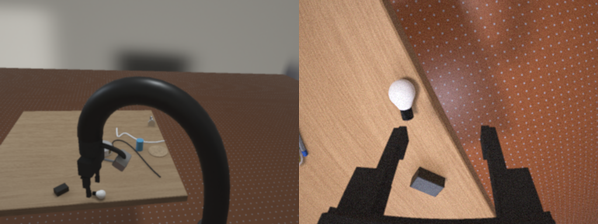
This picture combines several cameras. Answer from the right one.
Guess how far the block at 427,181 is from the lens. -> Around 261 millimeters
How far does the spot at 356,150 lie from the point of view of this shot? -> Around 269 millimeters
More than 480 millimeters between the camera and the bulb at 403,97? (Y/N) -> N
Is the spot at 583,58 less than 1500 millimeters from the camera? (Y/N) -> Y
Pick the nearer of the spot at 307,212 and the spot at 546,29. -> The spot at 307,212
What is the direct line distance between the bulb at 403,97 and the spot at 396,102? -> Around 10 millimeters
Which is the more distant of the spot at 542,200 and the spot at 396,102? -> The spot at 542,200
